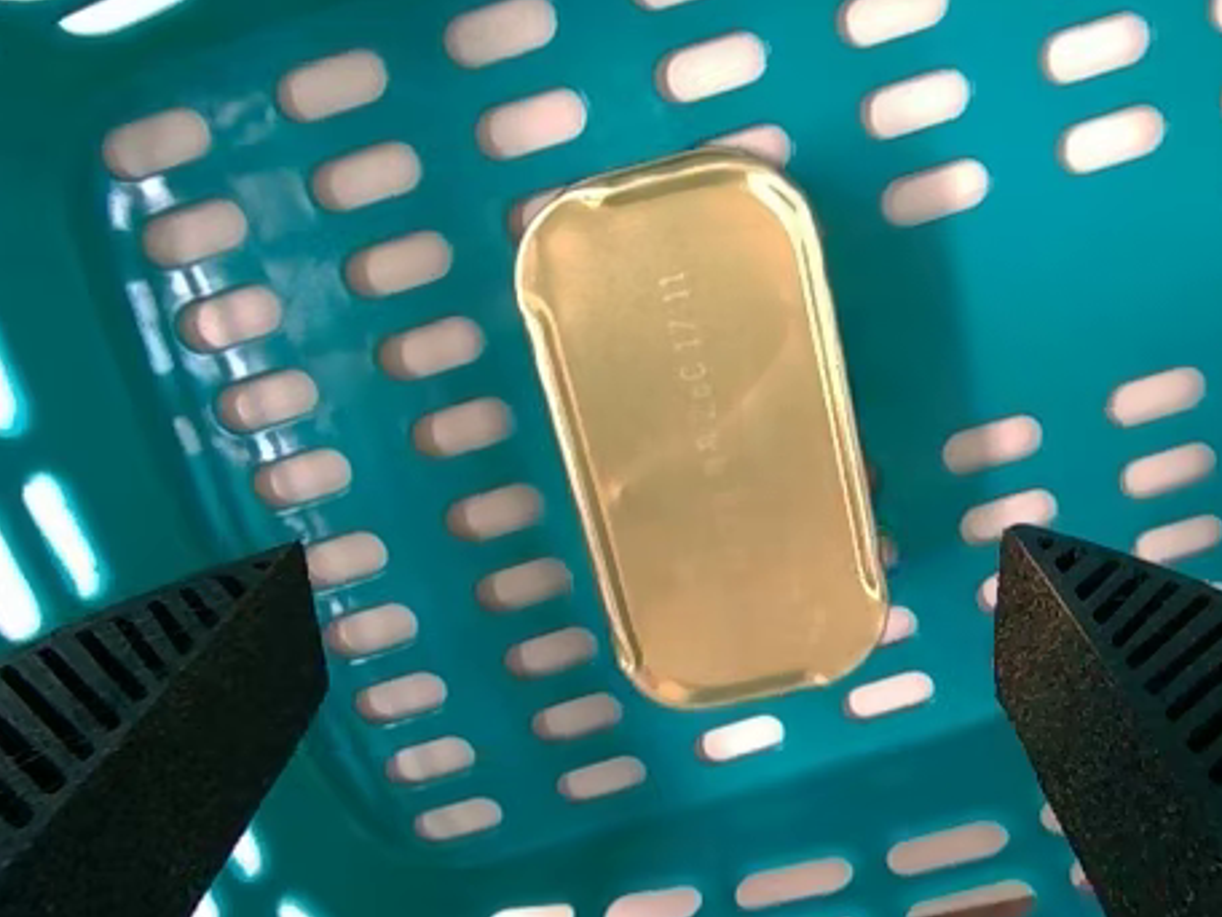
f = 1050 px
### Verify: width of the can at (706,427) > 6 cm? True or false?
false

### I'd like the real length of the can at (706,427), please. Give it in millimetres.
91 mm

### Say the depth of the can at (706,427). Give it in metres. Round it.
0.17 m

